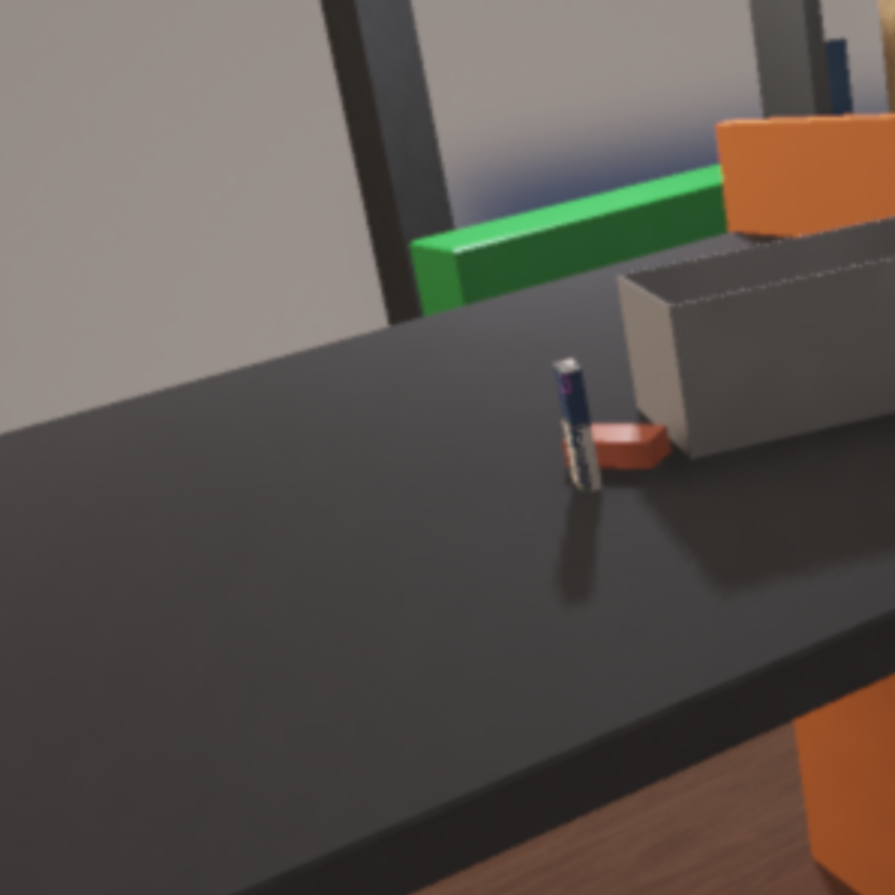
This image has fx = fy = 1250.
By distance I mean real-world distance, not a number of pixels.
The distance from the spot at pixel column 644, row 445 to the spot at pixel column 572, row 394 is 6.2 cm.
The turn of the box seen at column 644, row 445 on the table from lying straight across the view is 33 deg.
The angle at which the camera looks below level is 17 deg.
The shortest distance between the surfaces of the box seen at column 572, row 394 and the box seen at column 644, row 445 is 1.2 cm.
